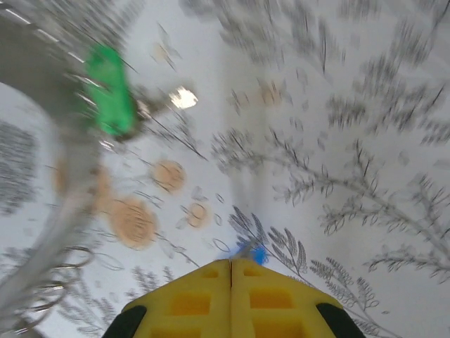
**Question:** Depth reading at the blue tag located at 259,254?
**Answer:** Its depth is about 147 millimetres.

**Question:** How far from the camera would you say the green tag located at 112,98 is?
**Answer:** It's 153 millimetres away.

